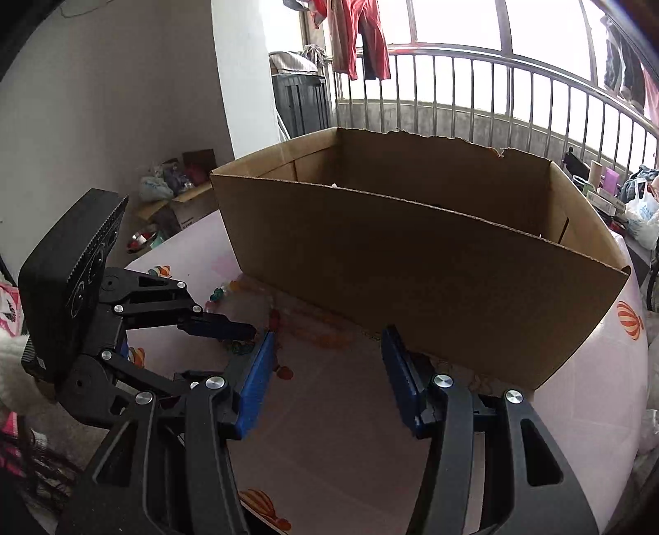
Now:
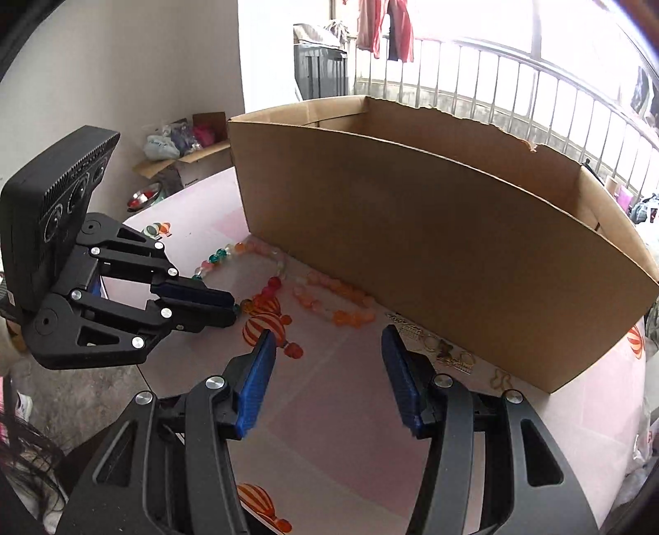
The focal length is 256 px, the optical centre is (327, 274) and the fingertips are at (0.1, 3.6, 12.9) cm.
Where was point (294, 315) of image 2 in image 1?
[284, 342]
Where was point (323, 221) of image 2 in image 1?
[302, 257]
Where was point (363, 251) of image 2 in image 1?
[338, 281]
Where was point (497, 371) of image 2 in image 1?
[475, 375]
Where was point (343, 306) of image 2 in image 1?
[327, 331]
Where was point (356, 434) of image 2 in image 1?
[349, 444]
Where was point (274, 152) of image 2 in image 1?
[254, 201]
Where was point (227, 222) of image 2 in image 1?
[221, 263]
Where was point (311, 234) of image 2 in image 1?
[294, 270]
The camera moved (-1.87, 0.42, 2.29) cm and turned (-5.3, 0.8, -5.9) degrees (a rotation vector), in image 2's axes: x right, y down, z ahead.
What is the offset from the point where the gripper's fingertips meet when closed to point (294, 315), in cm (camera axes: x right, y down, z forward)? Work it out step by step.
Same point in image 1: (284, 342)
Lens distortion: too large to triangulate
Estimated depth ≈ 19.3 cm
Right of the camera = (x - centre x) × depth / focal length = (294 - 327) × 19.3 / 256 = -2.5 cm
Down from the camera = (y - centre y) × depth / focal length = (315 - 274) × 19.3 / 256 = 3.1 cm
Offset = (right, down, depth) - fingertips = (-2.5, 3.1, 19.3) - (0.1, 3.6, 12.9) = (-2.6, -0.5, 6.4) cm
Between the fingers? no
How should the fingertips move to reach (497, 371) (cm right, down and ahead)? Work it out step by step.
Same point in image 1: (475, 375)
Lens distortion: too large to triangulate
Estimated depth ≈ 13.3 cm
Right of the camera ≈ 11.3 cm
Down from the camera ≈ 6.4 cm
Offset = (right, down, depth) - fingertips = (11.3, 6.4, 13.3) - (0.1, 3.6, 12.9) = (11.2, 2.8, 0.4) cm
Between the fingers? no
